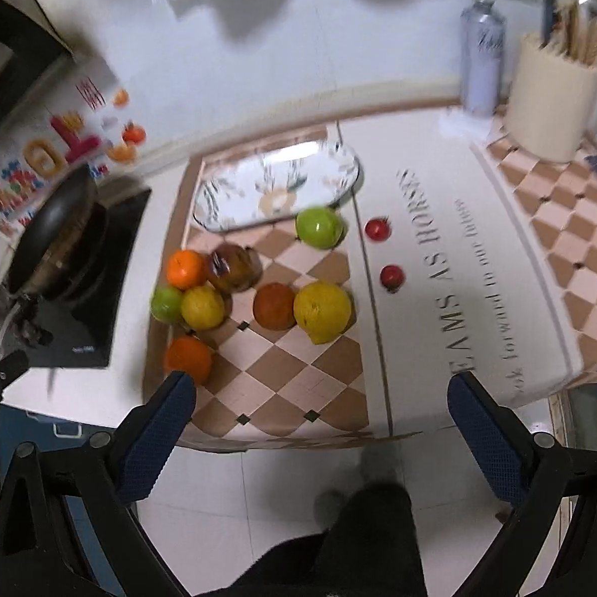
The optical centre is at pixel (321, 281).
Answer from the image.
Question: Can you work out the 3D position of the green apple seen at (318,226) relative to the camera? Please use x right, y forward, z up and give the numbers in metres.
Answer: (-0.002, 0.384, 0.074)

